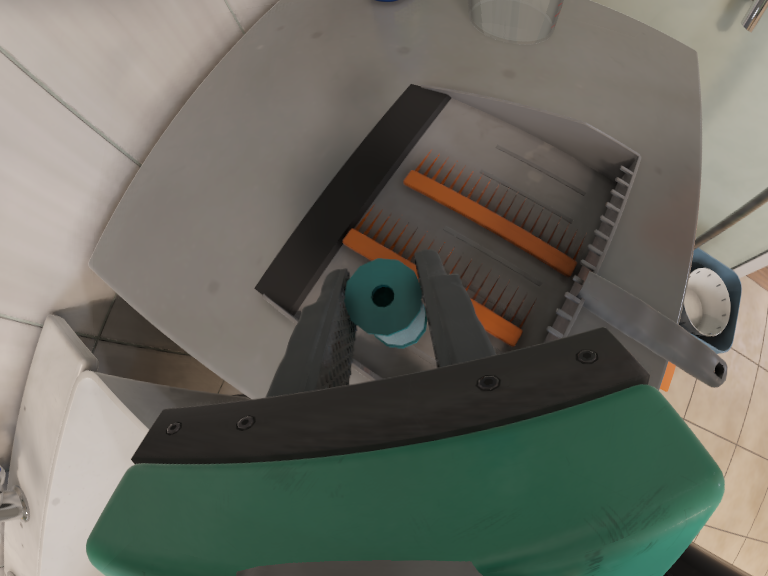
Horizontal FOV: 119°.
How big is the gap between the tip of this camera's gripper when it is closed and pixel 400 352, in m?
0.090

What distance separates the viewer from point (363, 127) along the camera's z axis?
0.318 m

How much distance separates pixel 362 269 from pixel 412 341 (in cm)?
6.6

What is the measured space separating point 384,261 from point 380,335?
34 mm

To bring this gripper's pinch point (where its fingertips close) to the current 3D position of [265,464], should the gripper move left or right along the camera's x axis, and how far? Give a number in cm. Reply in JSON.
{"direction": "left", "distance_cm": 2.2}

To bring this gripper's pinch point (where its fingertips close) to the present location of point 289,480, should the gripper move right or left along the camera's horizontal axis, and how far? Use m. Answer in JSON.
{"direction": "left", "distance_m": 0.017}

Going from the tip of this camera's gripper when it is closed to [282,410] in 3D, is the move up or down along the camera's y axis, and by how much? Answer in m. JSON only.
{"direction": "down", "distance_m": 0.029}

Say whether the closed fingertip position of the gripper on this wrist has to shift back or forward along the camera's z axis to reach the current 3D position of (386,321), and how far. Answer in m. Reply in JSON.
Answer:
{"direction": "back", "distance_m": 0.032}

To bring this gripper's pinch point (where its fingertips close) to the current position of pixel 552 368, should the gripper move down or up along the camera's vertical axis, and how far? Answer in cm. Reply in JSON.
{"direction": "down", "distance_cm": 1.9}

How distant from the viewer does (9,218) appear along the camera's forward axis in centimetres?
24.2

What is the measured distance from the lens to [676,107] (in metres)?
0.279

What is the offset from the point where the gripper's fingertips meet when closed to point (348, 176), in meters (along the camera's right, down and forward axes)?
(-0.031, -0.091, 0.118)

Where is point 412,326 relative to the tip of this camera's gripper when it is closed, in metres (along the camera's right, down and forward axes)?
(0.012, 0.021, -0.015)

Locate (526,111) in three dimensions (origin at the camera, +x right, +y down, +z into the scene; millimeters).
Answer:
(117, -145, 266)

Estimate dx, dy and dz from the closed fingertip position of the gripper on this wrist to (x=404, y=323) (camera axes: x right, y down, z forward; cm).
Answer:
(0.7, 1.8, -3.3)

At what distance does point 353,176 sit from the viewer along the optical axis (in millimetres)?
302

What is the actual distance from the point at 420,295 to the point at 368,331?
0.086ft

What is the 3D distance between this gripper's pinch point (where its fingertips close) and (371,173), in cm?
14.6

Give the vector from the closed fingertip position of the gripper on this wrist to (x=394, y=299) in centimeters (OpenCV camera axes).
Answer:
(0.3, 0.8, -3.0)

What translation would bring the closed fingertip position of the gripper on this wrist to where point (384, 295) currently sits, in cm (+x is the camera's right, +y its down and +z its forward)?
(-0.1, 0.6, -2.5)
